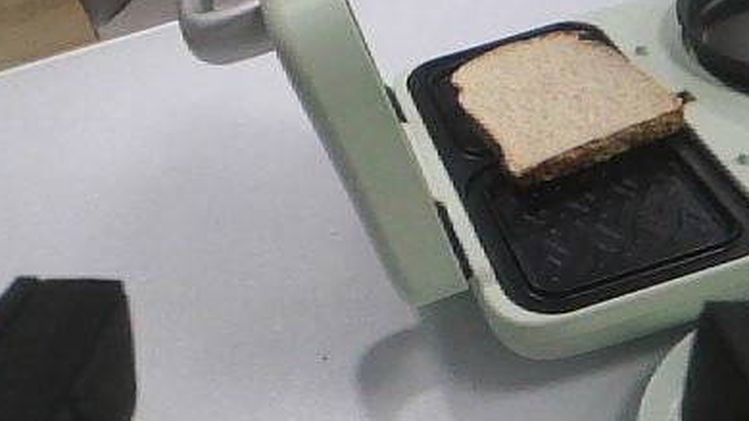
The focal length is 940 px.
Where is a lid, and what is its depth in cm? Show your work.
Location: (306, 14)
Edges: (296, 90), (371, 56)
Span in the image = sqrt((371 - 296)**2 + (90 - 56)**2) = 82 px
Physical span ~ 3.1 cm
Distance = focal length * physical span / span in the image = 940 * 3.1 / 82 = 35.5 cm
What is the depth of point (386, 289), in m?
0.56
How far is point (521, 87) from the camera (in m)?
0.57
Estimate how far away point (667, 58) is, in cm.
58.9
